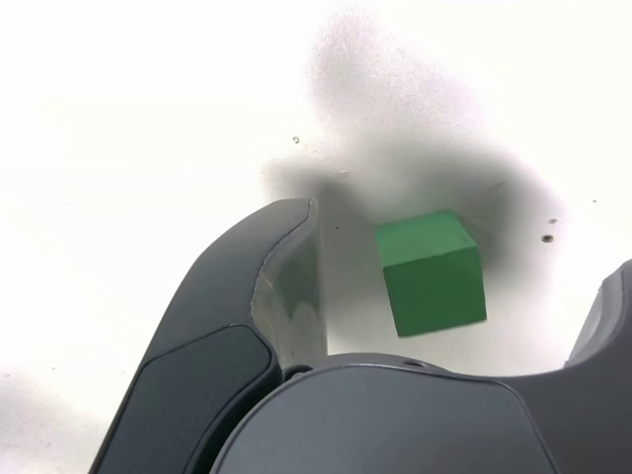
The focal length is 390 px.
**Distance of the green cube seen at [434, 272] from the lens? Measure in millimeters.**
159

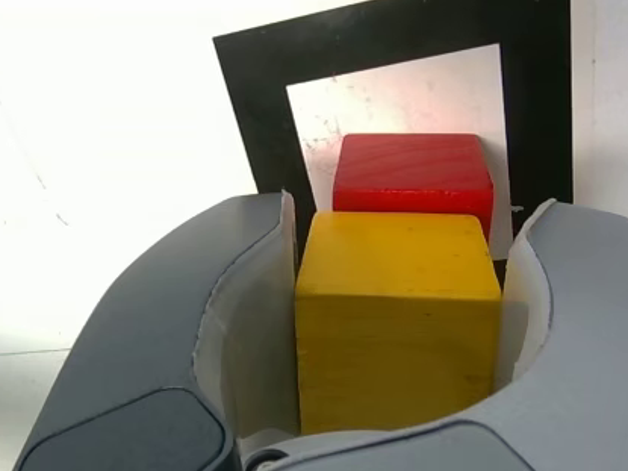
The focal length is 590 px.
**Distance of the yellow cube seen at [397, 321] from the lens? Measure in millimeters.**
112

